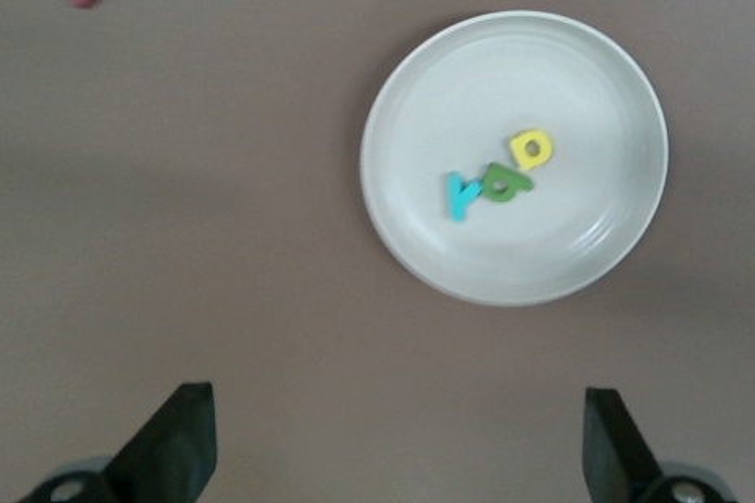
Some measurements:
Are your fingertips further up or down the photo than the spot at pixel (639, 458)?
The fingertips are further up in the photo.
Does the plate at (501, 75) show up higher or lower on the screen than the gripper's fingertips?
The plate at (501, 75) is higher in the image.
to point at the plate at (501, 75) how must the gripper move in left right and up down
Jog 0.049 m to the right and 0.093 m up.
